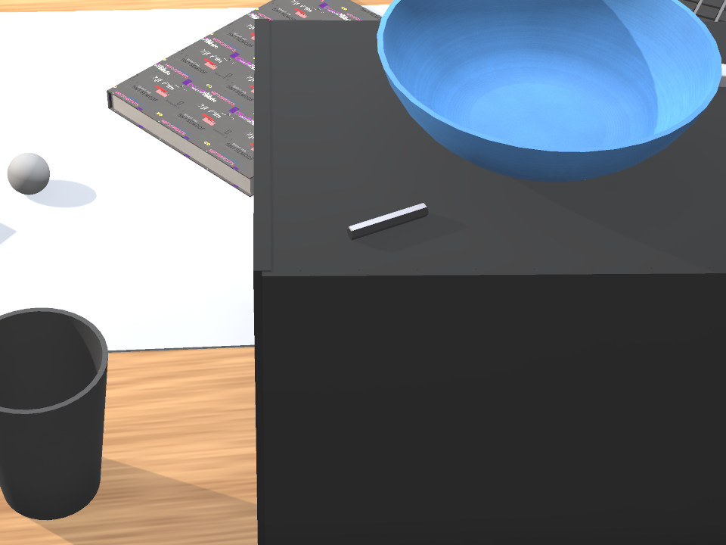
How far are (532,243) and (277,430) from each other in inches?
6.49

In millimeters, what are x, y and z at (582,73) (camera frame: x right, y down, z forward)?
(119, -108, 844)

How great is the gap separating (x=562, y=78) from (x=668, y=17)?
6.5cm

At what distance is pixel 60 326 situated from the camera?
34.52 inches

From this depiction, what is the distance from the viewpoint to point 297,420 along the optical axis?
793mm

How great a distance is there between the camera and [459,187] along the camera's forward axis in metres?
0.78

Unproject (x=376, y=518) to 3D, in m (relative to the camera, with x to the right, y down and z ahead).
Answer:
(0.007, 0.134, 0.849)

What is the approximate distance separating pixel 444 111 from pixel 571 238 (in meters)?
0.11

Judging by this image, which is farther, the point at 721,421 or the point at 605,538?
the point at 605,538

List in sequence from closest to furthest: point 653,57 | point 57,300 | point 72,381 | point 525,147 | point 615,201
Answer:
point 525,147 < point 615,201 < point 653,57 < point 72,381 < point 57,300

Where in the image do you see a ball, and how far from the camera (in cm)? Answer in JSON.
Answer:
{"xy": [28, 173], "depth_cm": 108.4}

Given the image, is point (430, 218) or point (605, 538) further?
point (605, 538)

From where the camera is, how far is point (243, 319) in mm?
1018

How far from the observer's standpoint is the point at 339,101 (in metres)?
0.83

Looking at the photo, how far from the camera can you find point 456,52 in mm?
839

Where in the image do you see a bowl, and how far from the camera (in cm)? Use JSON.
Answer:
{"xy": [550, 79], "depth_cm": 84.4}

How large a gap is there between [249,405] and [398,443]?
17.9cm

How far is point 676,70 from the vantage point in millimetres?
811

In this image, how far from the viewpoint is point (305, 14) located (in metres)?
1.26
